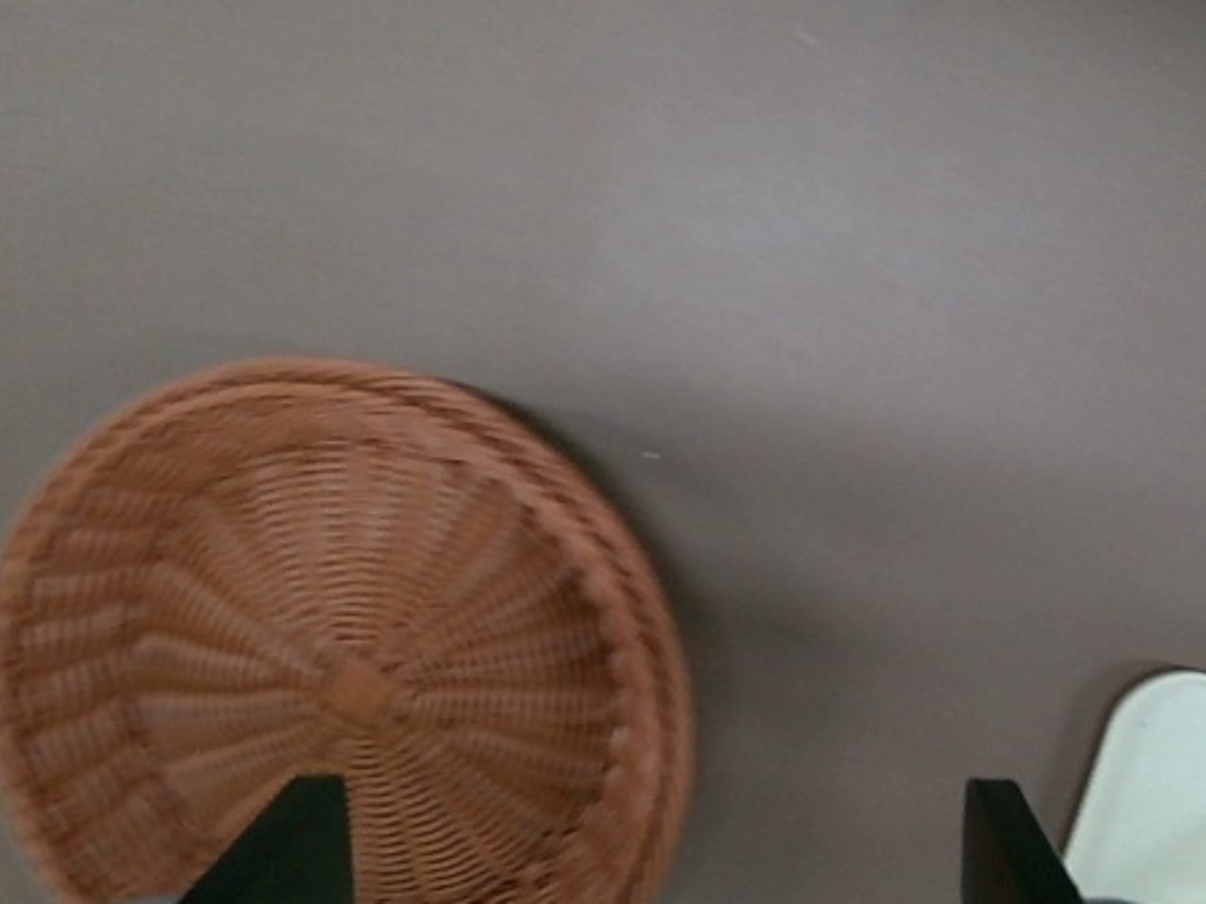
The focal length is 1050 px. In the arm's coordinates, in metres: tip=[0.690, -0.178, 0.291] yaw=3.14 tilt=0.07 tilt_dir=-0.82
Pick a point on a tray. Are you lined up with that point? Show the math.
Tray: at (1196, 792)
Where the gripper would land: (744, 504)
Error right in the image: about 0.197 m
Error up in the image: about -0.129 m
Image right, in the arm's axes = (cos(yaw), sin(yaw)) = (cos(3.14), sin(3.14)) = (-1.000, 0.002)
Image up, in the arm's axes = (-sin(yaw), cos(yaw)) = (-0.002, -1.000)
Move = error right * image right + error up * image up = 0.197 * (-1.000, 0.002) + (-0.129) * (-0.002, -1.000) = (-0.197, 0.129) m
Target = tip + move = (0.690, -0.178) + (-0.197, 0.129) = (0.493, -0.049) m
Distance to move = sqrt((-0.197)^2 + 0.129^2) = 0.235 m
Lined up (within 0.02 m)? 0.235 >= 0.02, so no
